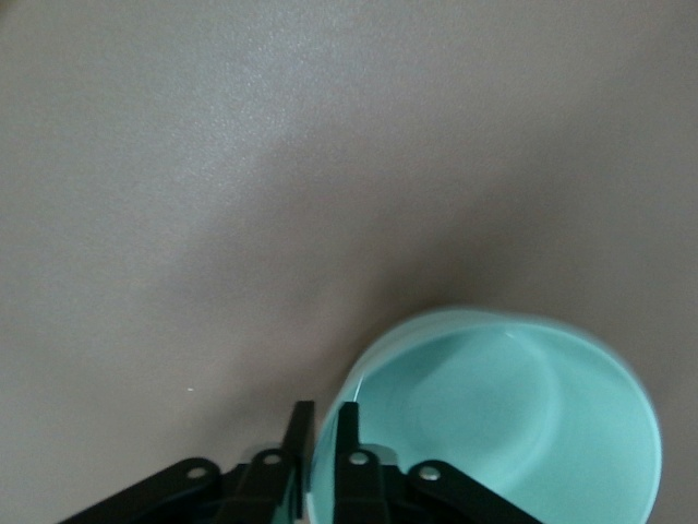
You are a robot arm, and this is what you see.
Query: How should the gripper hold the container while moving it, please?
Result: Please keep a gentle but steady hold on its wall and move it slowly so that it doesn't slip or tilt.
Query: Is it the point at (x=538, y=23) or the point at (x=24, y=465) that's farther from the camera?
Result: The point at (x=24, y=465)
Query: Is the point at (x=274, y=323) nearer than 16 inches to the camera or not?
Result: Yes
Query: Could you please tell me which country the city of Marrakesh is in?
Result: Marrakesh is in Morocco.
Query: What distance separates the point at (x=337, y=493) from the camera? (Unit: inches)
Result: Approximately 3.8 inches
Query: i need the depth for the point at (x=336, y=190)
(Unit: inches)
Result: Approximately 6.1 inches
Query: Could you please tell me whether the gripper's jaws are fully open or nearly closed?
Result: Nearly closed, around the container's rim.
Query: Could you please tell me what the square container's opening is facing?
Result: The container is actually round, and its opening faces the camera.
